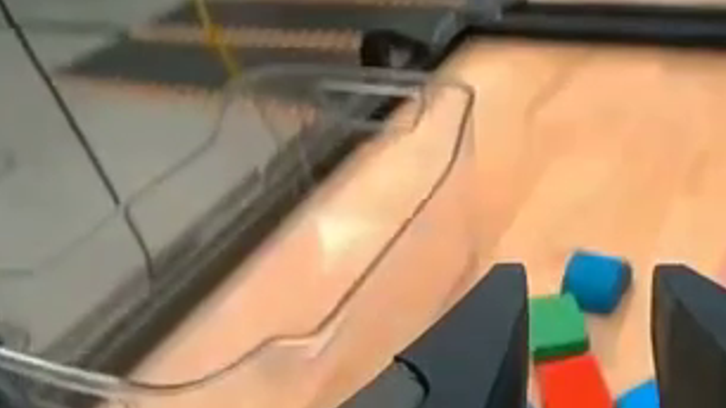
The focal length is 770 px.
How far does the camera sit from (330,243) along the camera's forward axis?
20.66 inches

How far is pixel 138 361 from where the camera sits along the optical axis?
464mm

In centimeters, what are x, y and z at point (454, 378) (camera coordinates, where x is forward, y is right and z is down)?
(7.1, 0.9, 1.6)

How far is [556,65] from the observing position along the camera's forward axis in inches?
27.07

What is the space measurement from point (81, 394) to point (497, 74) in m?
0.429

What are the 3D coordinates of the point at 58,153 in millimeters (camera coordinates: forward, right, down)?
(2667, -946, -166)

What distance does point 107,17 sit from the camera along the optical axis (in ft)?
12.617

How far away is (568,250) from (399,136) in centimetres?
21.0

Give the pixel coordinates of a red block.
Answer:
(575, 394)

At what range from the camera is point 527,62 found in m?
0.704

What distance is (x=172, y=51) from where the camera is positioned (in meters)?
3.311

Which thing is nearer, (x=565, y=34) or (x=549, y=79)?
(x=549, y=79)

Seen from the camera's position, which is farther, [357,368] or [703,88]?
[703,88]

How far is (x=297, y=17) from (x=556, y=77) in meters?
2.865

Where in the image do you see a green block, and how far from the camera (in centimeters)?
(558, 326), 38.3 centimeters

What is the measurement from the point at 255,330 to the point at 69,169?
7.348 ft

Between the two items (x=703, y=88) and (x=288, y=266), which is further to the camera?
(x=703, y=88)

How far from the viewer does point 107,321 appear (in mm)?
467

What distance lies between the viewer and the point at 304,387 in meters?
0.420
